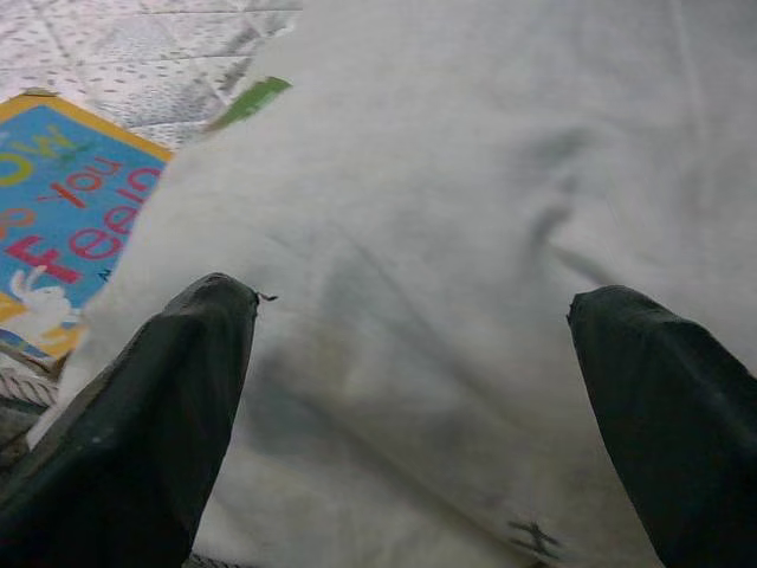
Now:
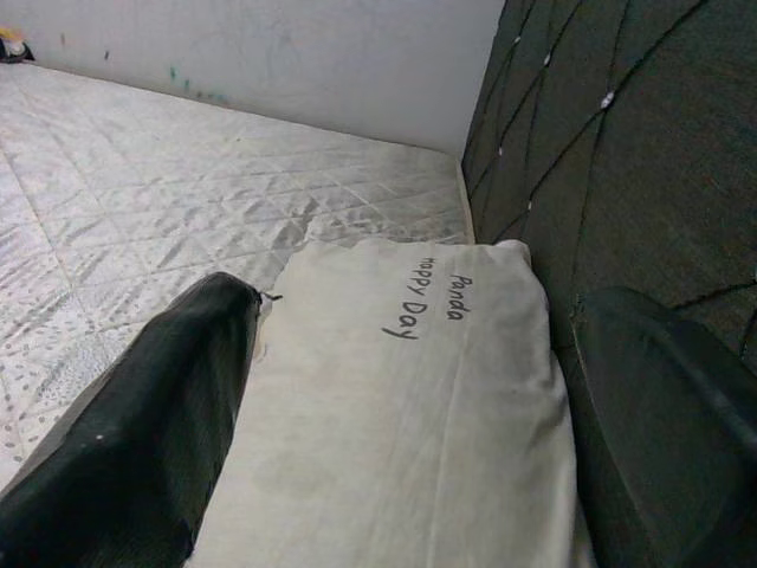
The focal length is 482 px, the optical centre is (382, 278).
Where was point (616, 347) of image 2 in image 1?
on the gripper
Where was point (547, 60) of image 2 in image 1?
out of view
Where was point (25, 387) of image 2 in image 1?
[77, 42]
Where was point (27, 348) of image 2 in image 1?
[74, 14]
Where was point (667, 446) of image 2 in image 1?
on the gripper
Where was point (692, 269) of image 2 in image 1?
out of view
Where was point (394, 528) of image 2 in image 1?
out of view
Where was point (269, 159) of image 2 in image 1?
out of view
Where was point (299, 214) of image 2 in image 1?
out of view
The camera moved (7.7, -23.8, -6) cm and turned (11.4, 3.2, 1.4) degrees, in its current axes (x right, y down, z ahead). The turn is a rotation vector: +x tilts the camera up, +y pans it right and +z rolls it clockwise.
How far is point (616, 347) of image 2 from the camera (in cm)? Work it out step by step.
In image 1: it moves with the camera, so can't triangulate
Depth ≈ 8.6 cm
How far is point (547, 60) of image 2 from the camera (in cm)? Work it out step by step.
In image 1: out of view, so can't triangulate
Depth ≈ 72.5 cm
